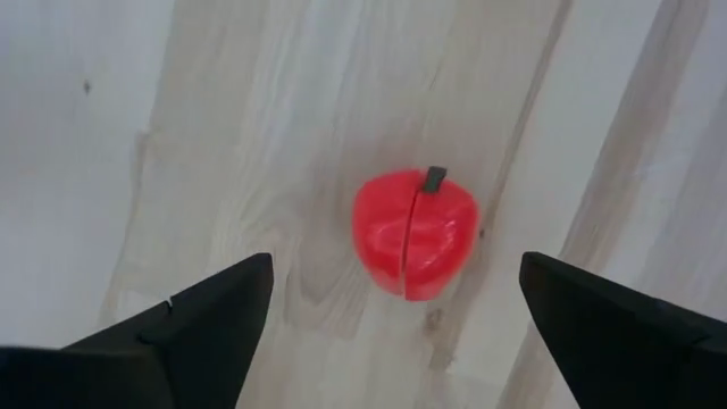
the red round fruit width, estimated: 6 cm
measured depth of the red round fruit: 15 cm
